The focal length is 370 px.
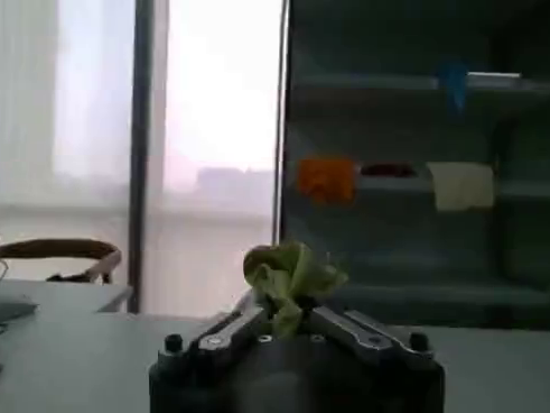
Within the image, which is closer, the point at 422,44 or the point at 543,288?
the point at 543,288

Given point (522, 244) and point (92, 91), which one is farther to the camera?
point (92, 91)

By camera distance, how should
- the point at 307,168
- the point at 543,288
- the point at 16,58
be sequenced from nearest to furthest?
1. the point at 307,168
2. the point at 543,288
3. the point at 16,58

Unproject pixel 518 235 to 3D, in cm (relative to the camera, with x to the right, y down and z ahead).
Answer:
(94.5, 11.2, 146.1)

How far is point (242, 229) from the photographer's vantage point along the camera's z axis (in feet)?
5.879

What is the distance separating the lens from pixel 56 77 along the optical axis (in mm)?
1793

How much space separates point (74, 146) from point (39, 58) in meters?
0.463

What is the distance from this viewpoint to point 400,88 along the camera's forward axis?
4.107 ft

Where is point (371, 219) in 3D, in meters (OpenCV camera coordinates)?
(0.407, 0.055, 1.585)

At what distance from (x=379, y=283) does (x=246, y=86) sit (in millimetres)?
1088

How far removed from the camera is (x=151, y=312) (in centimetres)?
181.3

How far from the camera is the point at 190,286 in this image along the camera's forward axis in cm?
180.7

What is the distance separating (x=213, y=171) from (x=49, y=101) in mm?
895

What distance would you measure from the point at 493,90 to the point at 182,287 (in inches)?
60.22

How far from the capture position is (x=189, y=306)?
180.9 cm

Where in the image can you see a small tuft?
(289, 275)

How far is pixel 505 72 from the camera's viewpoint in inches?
61.01

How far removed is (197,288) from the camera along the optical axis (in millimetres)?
1806
